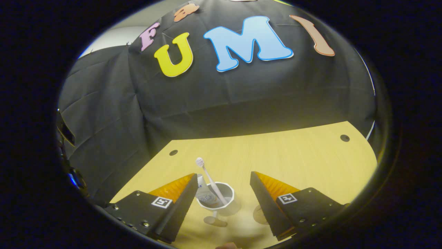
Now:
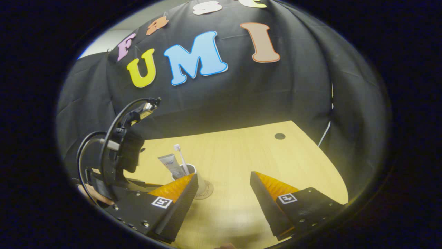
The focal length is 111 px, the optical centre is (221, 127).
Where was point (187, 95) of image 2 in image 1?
[240, 84]
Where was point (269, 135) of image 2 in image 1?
[335, 137]
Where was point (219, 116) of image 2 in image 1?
[281, 112]
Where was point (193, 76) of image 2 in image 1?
[248, 60]
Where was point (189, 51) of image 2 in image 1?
[239, 33]
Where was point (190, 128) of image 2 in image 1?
[240, 127]
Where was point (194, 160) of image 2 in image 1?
[260, 172]
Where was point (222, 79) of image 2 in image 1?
[286, 66]
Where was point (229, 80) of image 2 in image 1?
[295, 68]
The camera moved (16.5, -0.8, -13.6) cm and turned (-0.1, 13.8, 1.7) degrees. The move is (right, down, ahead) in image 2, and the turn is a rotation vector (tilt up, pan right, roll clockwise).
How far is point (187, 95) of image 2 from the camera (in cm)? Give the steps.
In image 1: (240, 84)
Lens distortion: too large to triangulate
Depth by eye ~ 60.6 cm
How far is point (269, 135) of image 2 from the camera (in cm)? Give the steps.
In image 1: (335, 137)
Lens distortion: too large to triangulate
Depth by eye ~ 51.3 cm
